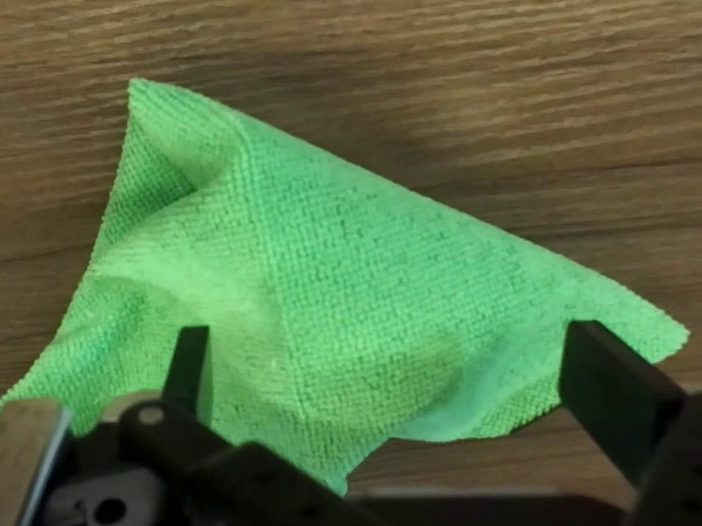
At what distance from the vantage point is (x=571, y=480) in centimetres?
27.2

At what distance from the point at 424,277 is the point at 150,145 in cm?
9.2

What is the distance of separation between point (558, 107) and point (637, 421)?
0.358ft

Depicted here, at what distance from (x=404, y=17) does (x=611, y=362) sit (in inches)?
4.48

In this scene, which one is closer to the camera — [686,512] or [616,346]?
[686,512]

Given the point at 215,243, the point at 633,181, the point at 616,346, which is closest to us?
the point at 616,346

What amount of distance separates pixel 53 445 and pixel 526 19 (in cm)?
17.2

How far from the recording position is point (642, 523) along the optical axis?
0.083 metres

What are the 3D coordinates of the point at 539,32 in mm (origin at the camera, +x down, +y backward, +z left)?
(-68, -200, -55)

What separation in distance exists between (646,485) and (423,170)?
137 mm

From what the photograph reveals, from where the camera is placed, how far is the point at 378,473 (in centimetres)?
26.6

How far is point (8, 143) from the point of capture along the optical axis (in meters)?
0.200

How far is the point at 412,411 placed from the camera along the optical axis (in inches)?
8.14

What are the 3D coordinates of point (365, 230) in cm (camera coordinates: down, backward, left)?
(-0.9, -18.7, -0.4)

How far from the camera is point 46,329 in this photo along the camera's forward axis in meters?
0.228

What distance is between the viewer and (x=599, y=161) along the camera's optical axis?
21.8 cm

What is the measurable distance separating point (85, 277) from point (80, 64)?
0.230ft

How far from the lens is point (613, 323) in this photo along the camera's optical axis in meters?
0.210

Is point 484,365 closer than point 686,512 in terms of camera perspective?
No

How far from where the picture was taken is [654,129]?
8.45 inches

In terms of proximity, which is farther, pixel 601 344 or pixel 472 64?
pixel 472 64

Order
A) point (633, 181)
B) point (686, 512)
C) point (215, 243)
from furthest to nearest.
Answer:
point (633, 181) > point (215, 243) > point (686, 512)

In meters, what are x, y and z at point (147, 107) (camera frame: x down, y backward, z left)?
(-0.045, -0.182, 0.058)
